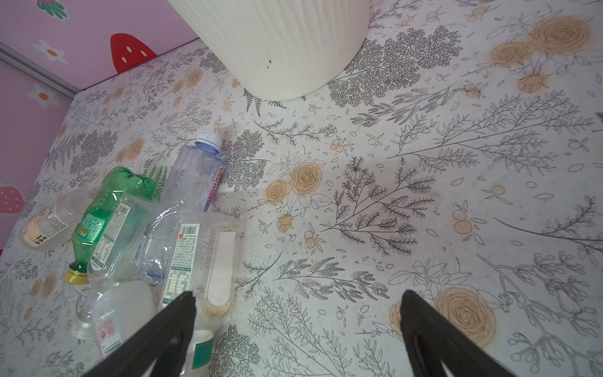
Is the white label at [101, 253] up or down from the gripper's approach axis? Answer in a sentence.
In the end effector's frame, the vertical direction toward the white label at [101, 253] is down.

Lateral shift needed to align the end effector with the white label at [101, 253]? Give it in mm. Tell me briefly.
About 236 mm to the left.

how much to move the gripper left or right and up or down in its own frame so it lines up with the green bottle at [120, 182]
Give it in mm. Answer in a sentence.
It's 252 mm to the left and 48 mm down.

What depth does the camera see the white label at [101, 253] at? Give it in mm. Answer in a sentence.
The depth is 257 mm.

